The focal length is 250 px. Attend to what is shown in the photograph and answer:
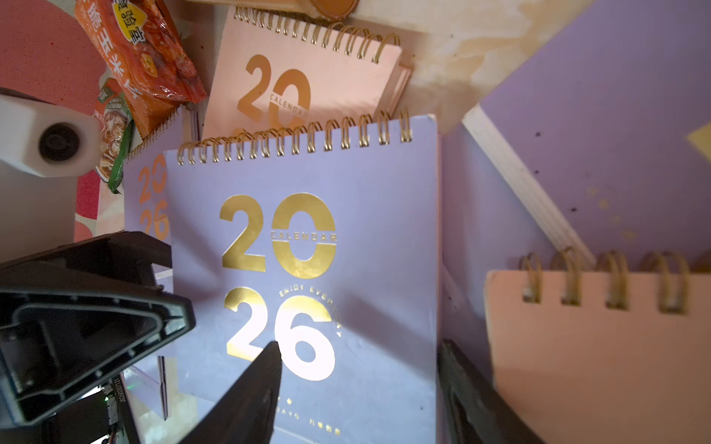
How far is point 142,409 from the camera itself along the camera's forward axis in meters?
0.347

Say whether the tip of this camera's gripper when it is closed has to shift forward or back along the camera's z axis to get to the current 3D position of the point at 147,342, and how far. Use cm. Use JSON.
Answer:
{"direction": "forward", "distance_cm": 2.9}

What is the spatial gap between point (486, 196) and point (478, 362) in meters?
0.062

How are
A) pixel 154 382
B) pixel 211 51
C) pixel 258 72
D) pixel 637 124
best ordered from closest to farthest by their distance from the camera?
pixel 637 124, pixel 258 72, pixel 211 51, pixel 154 382

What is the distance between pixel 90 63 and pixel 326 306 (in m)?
0.637

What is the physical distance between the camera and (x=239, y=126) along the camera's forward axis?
171 millimetres

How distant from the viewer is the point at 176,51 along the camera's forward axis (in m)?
0.206

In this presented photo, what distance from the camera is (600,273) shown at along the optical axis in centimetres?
6.4

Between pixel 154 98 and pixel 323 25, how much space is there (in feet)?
0.622

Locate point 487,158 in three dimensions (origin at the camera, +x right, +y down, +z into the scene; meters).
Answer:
(0.050, -0.020, 0.096)

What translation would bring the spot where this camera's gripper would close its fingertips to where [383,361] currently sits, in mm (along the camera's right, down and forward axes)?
(9, 2, 0)

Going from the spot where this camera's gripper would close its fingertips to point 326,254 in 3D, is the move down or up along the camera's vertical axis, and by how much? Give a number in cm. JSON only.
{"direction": "up", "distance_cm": 3.5}

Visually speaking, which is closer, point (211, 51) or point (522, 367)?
point (522, 367)

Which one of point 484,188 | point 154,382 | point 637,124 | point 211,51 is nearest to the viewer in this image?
point 637,124

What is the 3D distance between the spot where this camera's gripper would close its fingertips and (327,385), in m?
0.026

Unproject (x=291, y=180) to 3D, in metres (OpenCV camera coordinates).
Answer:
(-0.028, -0.014, 0.106)

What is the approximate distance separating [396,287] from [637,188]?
7.4 centimetres

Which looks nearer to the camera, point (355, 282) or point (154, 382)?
point (355, 282)

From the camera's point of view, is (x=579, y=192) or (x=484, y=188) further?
(x=484, y=188)

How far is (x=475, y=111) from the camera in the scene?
90 mm

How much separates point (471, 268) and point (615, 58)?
0.240 feet

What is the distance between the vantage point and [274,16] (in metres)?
0.148

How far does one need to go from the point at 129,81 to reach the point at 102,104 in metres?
0.245

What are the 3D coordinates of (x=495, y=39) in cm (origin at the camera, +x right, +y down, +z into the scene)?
(5.3, -6.3, 9.6)

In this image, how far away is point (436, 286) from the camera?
8.6 centimetres

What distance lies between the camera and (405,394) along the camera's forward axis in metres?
0.093

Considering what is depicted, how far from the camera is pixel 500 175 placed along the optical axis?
0.094m
